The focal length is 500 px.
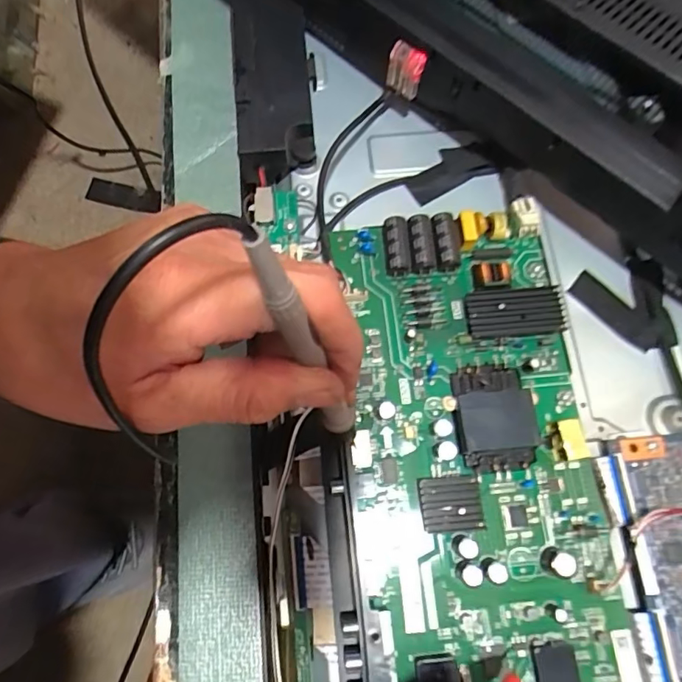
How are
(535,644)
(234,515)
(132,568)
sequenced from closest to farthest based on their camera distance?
(535,644), (234,515), (132,568)

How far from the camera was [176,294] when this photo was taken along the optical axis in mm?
142

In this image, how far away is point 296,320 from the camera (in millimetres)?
146

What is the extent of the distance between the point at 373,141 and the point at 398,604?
10.38 inches

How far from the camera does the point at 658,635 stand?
231 millimetres

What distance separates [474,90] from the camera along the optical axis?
11.09 inches

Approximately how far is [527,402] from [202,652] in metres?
0.219

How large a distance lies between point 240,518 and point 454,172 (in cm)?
24.5

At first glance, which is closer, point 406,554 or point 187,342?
point 187,342

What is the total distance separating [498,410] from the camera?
0.830 ft

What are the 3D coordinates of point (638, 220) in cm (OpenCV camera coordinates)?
(15.5, -6.3, 26.3)

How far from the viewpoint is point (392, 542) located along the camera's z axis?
0.244 m

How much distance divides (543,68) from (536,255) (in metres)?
0.151

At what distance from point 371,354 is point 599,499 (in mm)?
134

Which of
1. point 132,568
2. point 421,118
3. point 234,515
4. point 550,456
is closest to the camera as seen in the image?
point 550,456

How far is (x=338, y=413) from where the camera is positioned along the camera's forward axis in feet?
0.667

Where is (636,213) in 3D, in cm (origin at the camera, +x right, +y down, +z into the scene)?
(15.2, -6.6, 26.0)

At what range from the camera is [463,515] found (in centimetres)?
23.9

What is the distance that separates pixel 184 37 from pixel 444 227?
0.287m

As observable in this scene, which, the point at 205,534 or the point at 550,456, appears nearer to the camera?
the point at 550,456

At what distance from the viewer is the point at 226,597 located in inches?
11.02

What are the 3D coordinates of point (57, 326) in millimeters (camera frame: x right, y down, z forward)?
(-85, -4, 152)

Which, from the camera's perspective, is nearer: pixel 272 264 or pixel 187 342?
pixel 272 264
